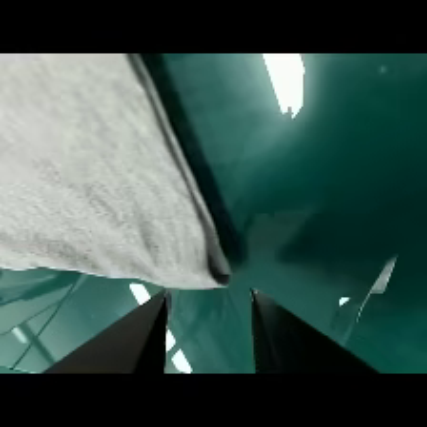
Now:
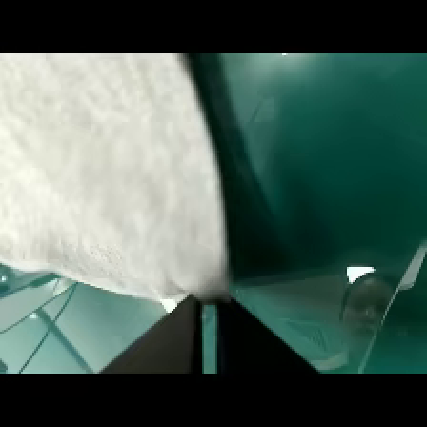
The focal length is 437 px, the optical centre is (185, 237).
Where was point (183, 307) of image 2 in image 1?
on the gripper
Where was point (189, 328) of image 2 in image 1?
on the gripper
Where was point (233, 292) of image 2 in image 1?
moved
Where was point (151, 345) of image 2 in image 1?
on the gripper
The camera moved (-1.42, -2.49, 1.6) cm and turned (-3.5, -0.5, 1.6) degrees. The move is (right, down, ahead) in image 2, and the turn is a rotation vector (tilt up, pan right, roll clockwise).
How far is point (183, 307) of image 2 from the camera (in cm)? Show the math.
Same point in image 1: it moves with the camera, so can't triangulate
Estimated depth: about 14.7 cm
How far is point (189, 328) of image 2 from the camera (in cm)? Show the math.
Same point in image 1: it moves with the camera, so can't triangulate
Estimated depth: about 13.0 cm
